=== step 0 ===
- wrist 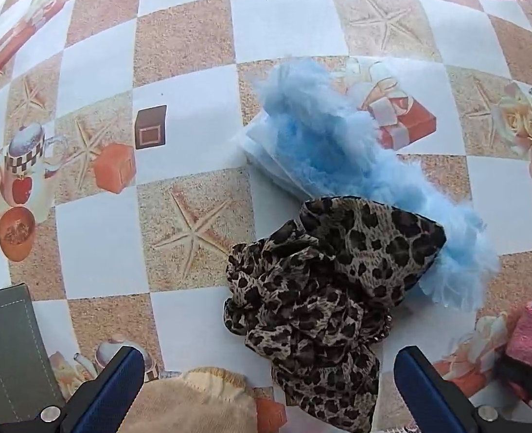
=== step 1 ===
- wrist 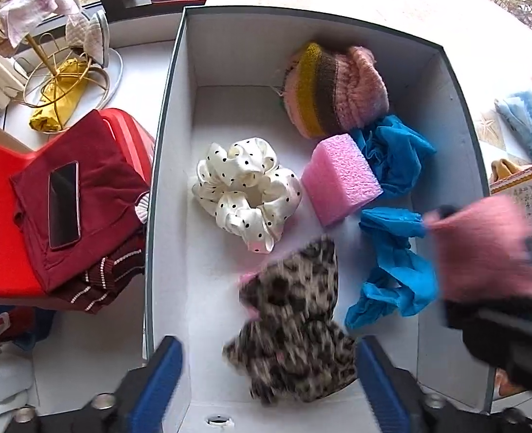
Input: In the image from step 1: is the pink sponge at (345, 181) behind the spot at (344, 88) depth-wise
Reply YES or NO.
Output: NO
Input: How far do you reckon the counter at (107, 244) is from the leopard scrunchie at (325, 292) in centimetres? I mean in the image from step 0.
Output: around 13 cm
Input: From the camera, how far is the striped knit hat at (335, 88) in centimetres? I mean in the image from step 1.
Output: around 21 cm
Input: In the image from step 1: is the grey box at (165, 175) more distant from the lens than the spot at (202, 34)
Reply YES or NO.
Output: NO
